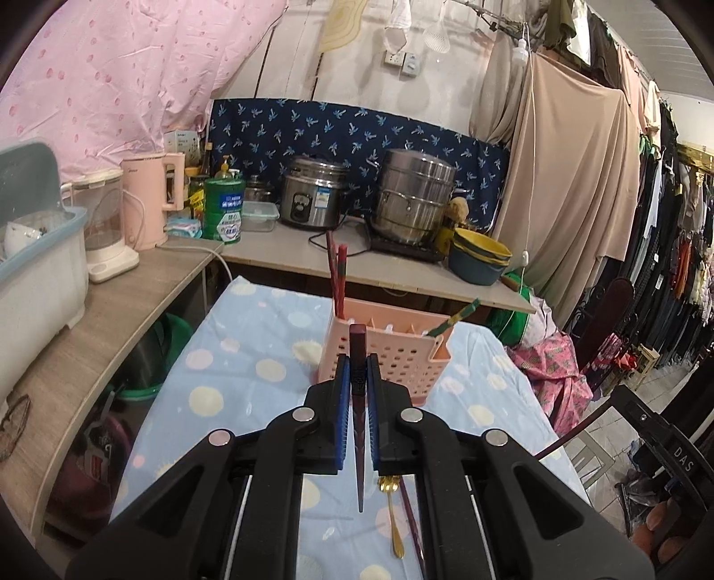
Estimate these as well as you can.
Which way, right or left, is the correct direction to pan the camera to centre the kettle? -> left
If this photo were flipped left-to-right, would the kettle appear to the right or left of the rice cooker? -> right
